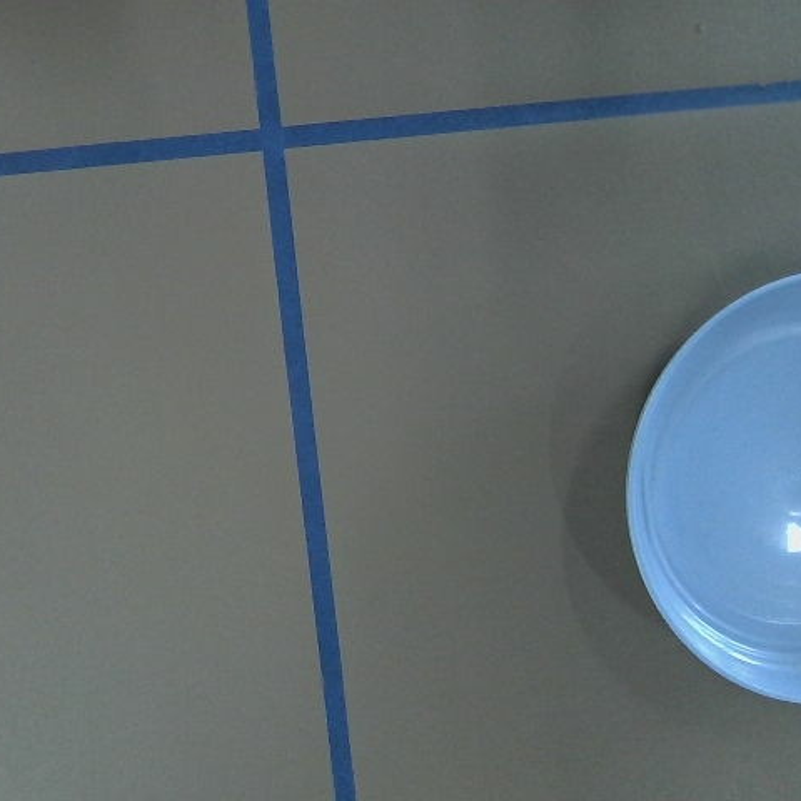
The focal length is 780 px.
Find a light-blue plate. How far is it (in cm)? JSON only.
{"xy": [750, 503], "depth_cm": 37.7}
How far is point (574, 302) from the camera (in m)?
0.370
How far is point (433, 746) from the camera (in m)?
0.378
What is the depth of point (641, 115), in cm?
36.7
